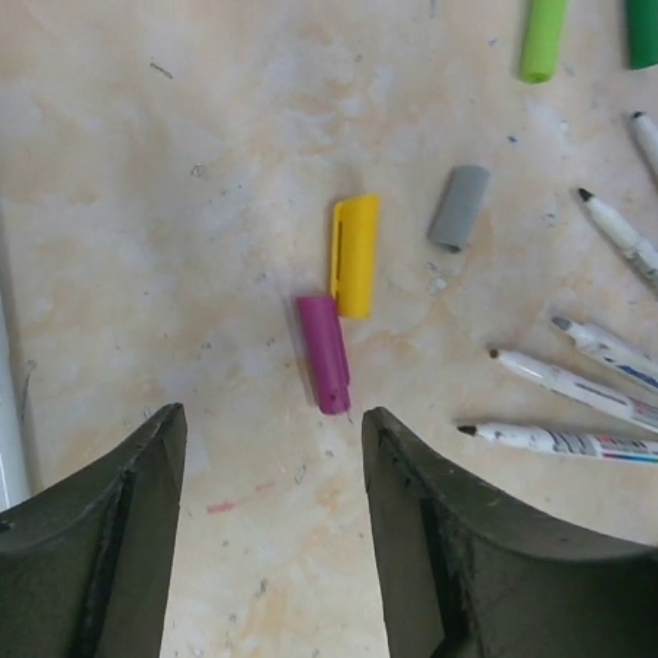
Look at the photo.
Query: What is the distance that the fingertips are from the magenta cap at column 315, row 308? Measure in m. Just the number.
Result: 0.050
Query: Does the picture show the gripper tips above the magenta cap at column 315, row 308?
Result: no
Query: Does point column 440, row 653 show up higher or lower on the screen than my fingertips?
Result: lower
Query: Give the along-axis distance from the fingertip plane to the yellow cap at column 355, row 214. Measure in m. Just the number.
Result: 0.073
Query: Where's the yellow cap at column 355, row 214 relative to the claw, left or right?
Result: right
